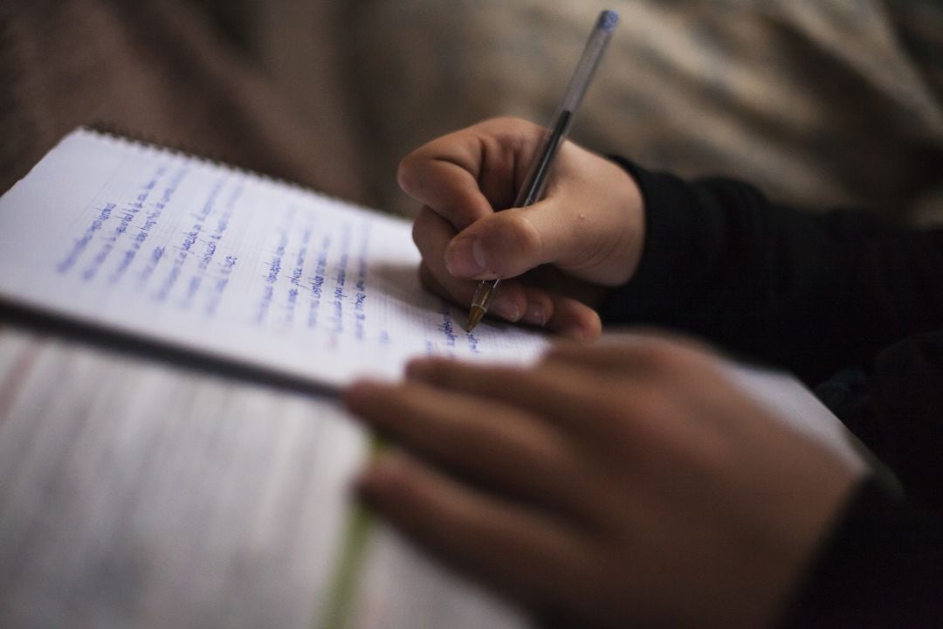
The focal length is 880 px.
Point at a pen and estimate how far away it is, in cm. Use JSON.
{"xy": [553, 141], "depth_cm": 34.1}
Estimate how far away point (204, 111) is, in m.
0.459
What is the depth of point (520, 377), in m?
0.236
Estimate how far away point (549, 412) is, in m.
0.230
